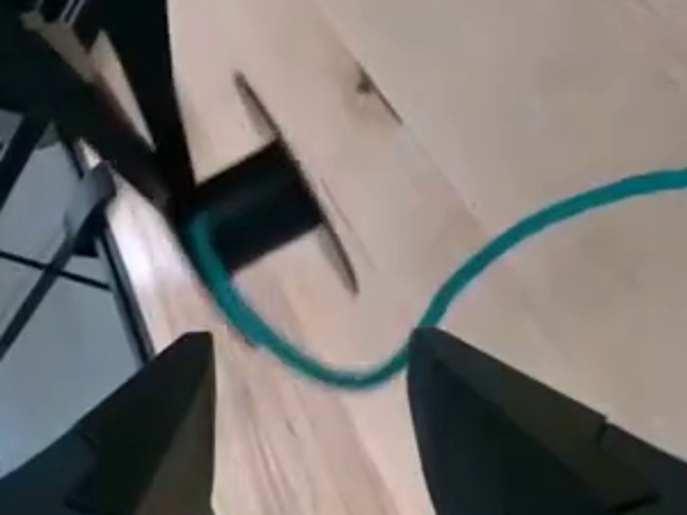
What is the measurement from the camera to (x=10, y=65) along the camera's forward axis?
0.178m

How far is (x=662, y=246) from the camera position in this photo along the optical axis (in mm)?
223

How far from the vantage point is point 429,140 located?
0.920 feet

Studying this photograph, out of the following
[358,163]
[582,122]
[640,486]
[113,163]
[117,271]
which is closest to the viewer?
[640,486]

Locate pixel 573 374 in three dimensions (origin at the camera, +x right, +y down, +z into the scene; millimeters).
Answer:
(68, 35, 236)

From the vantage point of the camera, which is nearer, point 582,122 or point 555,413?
point 555,413

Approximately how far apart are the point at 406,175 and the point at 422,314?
53 mm

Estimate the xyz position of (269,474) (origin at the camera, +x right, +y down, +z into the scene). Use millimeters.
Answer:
(-33, 93, 318)

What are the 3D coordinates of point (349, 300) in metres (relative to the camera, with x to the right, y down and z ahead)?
(0.001, 0.017, 0.298)

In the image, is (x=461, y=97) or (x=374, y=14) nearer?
(x=461, y=97)

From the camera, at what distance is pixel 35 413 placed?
6.284ft

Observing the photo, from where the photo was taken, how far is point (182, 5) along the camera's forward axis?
401mm

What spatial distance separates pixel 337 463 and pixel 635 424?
0.115 meters

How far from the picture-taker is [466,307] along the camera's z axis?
0.263 m

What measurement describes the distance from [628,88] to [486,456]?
7.20 inches

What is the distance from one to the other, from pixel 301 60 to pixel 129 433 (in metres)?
0.282

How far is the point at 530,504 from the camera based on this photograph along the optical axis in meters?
0.073

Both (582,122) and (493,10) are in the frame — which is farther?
(493,10)

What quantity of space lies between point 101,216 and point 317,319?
0.190 meters

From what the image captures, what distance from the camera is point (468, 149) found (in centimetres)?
26.9

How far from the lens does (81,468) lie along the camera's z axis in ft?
0.205

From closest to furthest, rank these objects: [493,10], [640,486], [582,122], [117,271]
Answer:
[640,486] → [582,122] → [493,10] → [117,271]
